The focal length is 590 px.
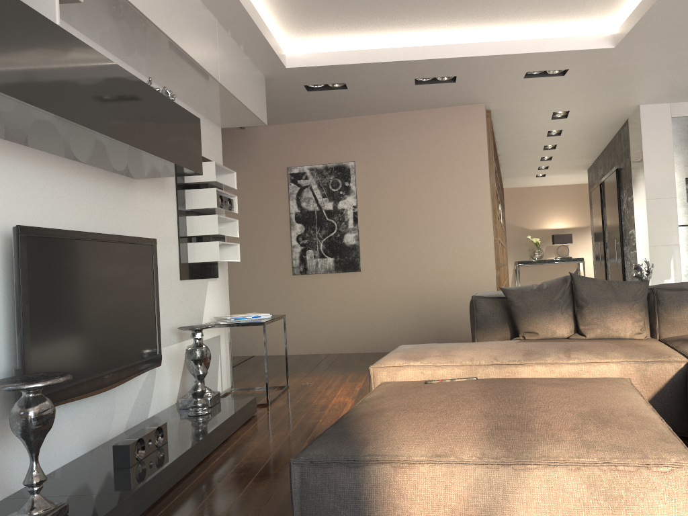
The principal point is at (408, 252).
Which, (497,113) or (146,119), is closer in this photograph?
(146,119)

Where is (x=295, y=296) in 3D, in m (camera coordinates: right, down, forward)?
(-1.23, 0.48, 6.37)

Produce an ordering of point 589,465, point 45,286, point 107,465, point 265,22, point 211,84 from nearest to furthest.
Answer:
1. point 589,465
2. point 45,286
3. point 107,465
4. point 211,84
5. point 265,22

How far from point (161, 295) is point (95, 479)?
1419mm

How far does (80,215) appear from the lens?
2.77 meters

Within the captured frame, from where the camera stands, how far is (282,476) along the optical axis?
2.57 meters

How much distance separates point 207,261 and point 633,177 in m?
5.05

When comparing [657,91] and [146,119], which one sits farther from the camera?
[657,91]

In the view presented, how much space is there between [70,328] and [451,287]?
4071 millimetres

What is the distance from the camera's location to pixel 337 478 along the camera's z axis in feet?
5.14

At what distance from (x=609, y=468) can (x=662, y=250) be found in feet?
17.9

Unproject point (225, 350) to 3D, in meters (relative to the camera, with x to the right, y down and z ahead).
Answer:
(-1.45, 0.77, 4.65)

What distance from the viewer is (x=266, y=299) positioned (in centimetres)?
644

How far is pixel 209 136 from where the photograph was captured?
4557 mm

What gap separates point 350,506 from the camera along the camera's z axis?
1.55 metres

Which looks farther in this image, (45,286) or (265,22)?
(265,22)

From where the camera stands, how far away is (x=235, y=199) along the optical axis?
444 cm

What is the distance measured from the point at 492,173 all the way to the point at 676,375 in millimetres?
3812

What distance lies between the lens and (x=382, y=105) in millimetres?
5910

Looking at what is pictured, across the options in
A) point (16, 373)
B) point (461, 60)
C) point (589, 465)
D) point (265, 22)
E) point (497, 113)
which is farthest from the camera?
point (497, 113)

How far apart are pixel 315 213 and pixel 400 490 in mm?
4990

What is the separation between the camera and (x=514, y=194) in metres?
13.1

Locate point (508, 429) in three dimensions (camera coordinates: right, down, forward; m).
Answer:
(0.28, 0.49, 1.64)
